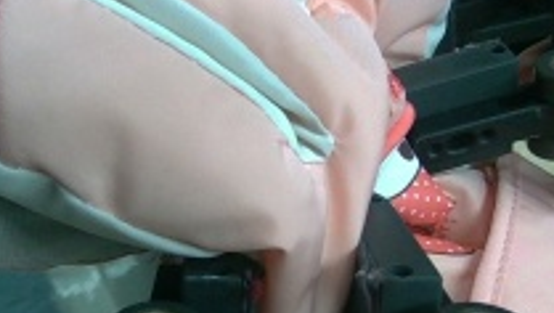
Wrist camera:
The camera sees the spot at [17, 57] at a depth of 2.5 inches.
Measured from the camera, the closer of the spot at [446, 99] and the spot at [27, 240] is the spot at [27, 240].
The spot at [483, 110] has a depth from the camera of 4.1 inches.
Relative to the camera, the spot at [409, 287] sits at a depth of 2.9 inches.
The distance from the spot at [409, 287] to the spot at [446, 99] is 1.6 inches.
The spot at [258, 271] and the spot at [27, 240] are 1.3 inches apart.
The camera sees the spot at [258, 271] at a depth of 3.2 inches.
